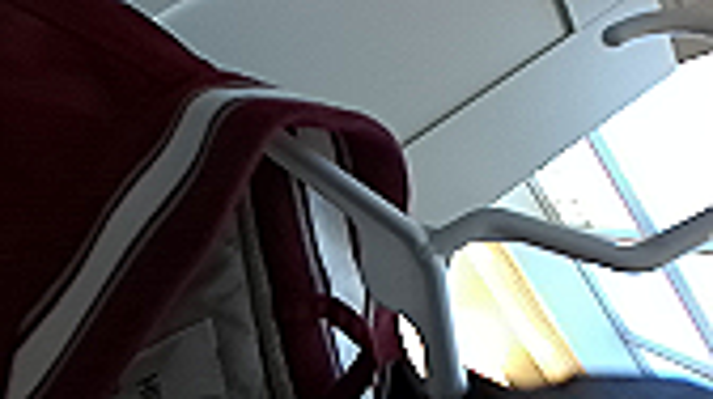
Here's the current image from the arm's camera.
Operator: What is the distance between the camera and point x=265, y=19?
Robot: ~28.5 centimetres
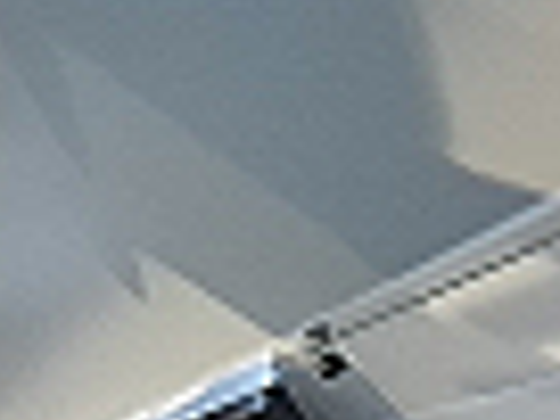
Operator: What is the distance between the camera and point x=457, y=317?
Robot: ~65.4 centimetres
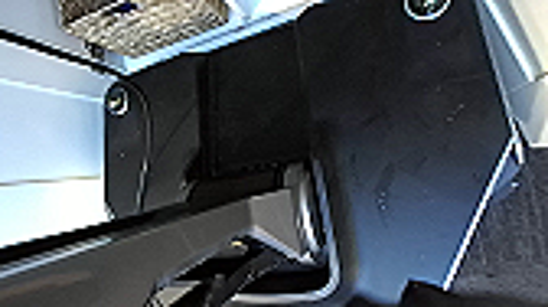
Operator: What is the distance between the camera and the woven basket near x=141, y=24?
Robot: ~62.1 centimetres
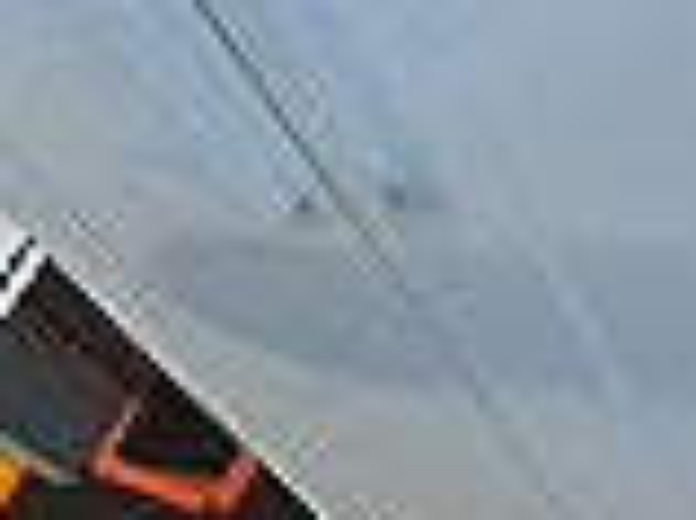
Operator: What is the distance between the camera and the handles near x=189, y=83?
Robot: ~42.1 centimetres
